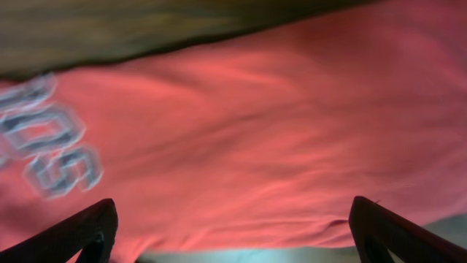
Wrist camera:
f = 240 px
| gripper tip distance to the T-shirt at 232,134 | 3.6 in |
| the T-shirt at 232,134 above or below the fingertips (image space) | above |
